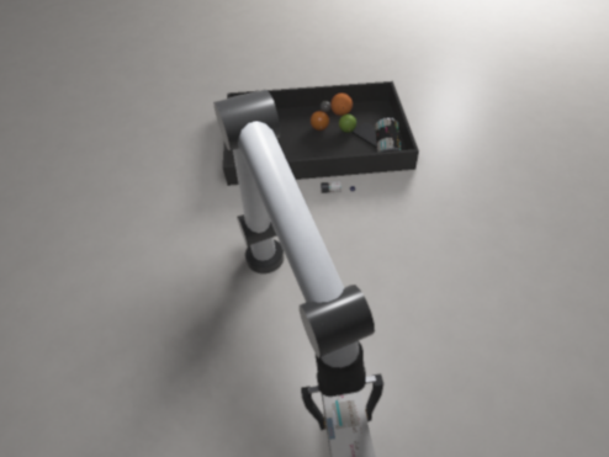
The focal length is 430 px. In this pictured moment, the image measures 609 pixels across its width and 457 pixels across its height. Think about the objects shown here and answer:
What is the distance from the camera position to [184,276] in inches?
45.53

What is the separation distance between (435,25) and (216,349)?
177.4cm

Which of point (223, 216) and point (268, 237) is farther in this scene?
point (223, 216)

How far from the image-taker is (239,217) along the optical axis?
3.433 ft

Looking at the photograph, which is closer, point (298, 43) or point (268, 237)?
point (268, 237)

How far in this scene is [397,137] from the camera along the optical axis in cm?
136.5

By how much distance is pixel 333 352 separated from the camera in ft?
2.003

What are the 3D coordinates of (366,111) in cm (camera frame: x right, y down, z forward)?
(22.9, -42.8, 158.8)

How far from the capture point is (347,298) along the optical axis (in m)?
0.589

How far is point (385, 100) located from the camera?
162.8cm

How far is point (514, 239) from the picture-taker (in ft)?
3.835

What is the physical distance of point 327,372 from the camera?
2.075 feet

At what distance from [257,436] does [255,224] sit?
0.450 metres

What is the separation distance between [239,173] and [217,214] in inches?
19.78

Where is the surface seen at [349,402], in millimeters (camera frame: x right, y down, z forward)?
(81, 315, 771)

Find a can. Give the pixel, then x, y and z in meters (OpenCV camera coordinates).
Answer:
(387, 136), at (0.262, -0.290, 1.356)

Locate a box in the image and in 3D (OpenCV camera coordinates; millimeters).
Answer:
(349, 441), at (75, 358, 712)

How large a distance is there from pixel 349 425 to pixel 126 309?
65.0 cm
